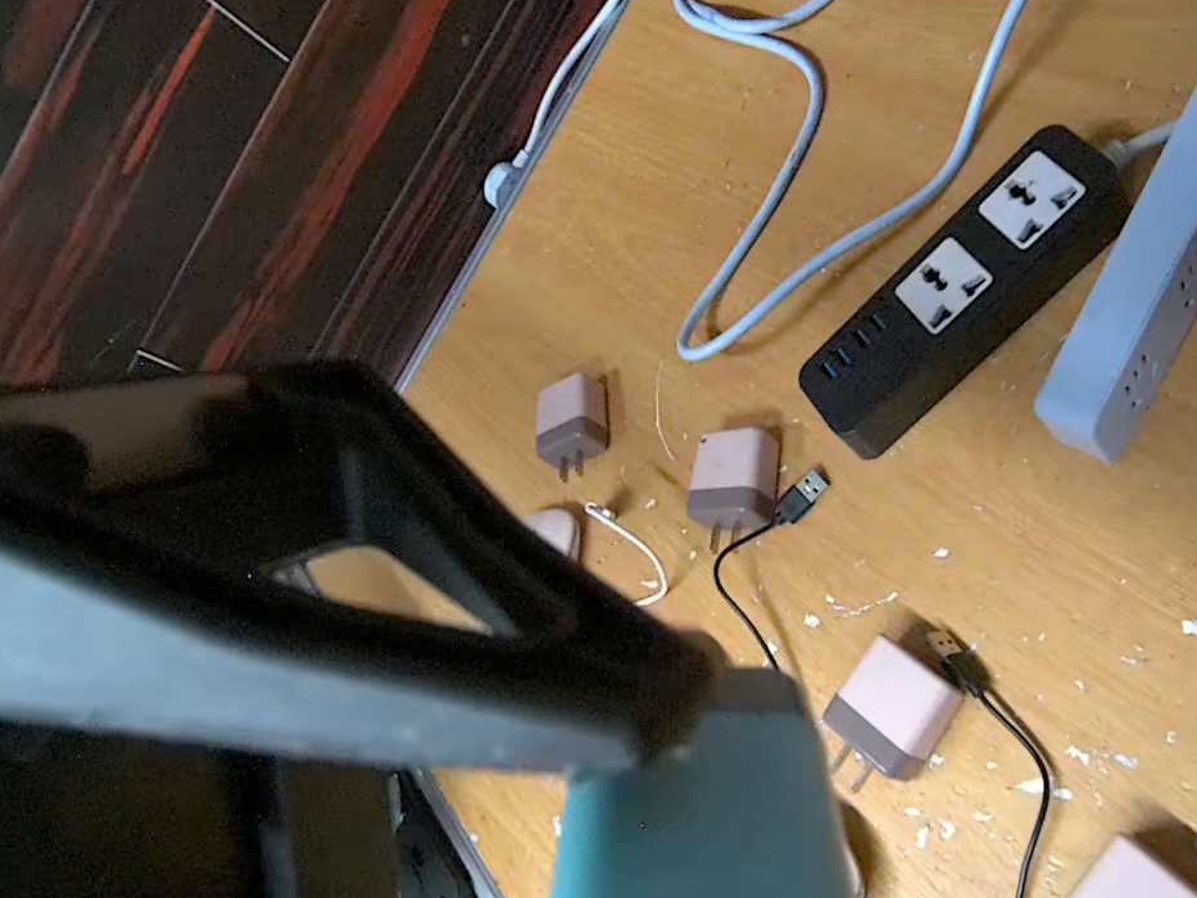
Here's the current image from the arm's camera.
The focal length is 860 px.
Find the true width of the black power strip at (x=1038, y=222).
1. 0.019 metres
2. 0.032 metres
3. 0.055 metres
3. 0.055 metres
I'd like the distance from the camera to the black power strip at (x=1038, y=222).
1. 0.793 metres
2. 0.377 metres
2. 0.377 metres
